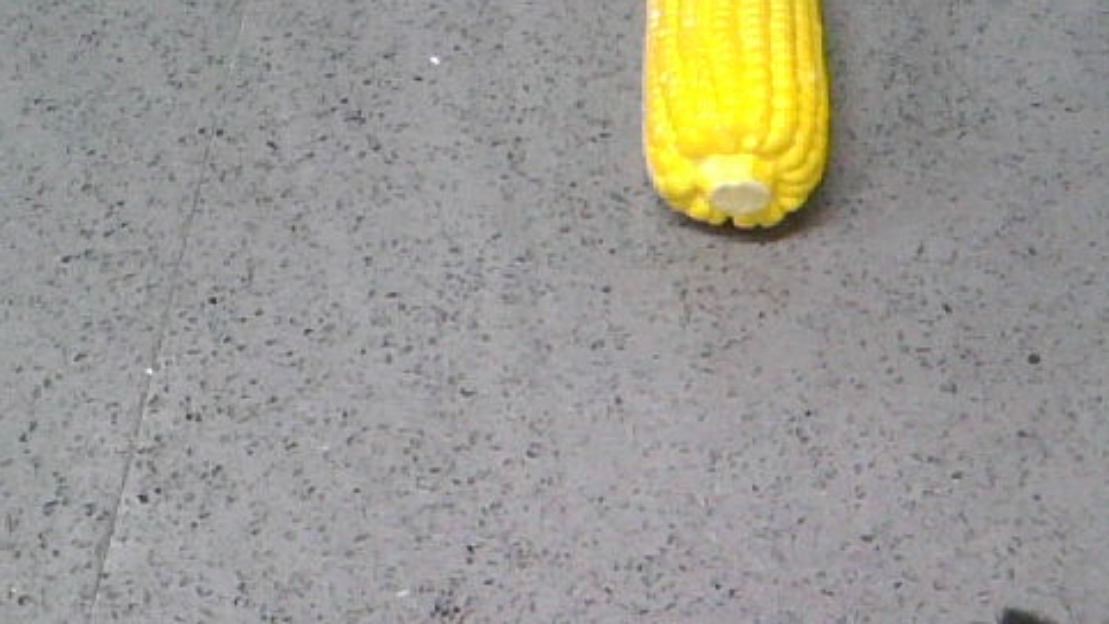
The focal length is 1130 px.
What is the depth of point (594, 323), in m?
0.313
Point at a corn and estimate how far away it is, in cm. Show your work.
Location: (735, 26)
Edges: (645, 66), (824, 66)
Apparent size = 824 - 645 = 179 px
True size ~ 4.9 cm
Depth = focal length * true size / apparent size = 1130 * 4.9 / 179 = 30.9 cm
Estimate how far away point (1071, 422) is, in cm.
30.0
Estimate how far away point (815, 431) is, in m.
0.297
